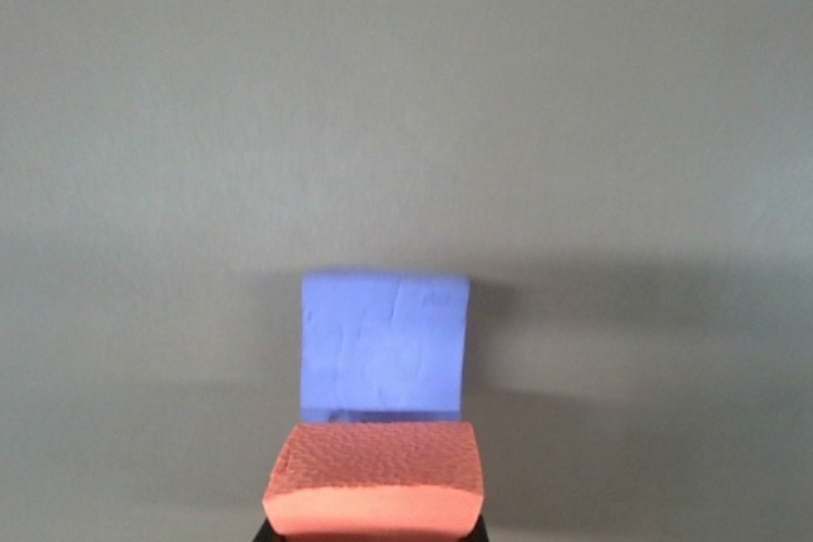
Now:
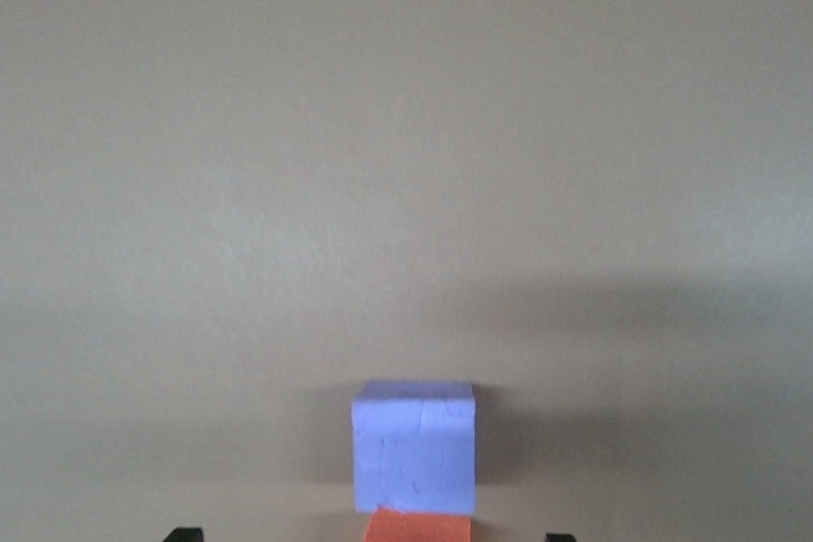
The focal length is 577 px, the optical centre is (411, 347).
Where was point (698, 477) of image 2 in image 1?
[738, 416]
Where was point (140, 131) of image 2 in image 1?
out of view
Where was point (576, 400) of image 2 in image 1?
[596, 308]
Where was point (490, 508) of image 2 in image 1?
[476, 438]
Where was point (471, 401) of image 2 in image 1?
[463, 286]
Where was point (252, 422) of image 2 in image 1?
[187, 311]
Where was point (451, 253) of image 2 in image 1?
[452, 104]
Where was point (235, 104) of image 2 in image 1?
out of view
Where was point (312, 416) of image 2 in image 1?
[261, 308]
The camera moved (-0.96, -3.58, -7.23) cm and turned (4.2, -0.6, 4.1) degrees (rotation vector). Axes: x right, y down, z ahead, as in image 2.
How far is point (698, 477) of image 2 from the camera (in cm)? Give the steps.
In image 1: (738, 416)
Lens distortion: small
With the camera's turn undone = (738, 416) rotated by (-4.2, 0.6, -4.1) degrees = (755, 436)
Disparity in x = 755 - 698 = 57 px
Pixels from centre = 755 - 411 = 344 px
Depth = (focal length * move right - pixels from centre * move ahead) / disparity = (577 * (-0.96) - 344 * (-7.23)) / 57 = (-553.92 - (-2487.12)) / 57 = 1933.2 / 57 = 33.9 cm
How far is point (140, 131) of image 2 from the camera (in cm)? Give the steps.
In image 1: out of view, so can't triangulate
Estimated depth: about 33.9 cm
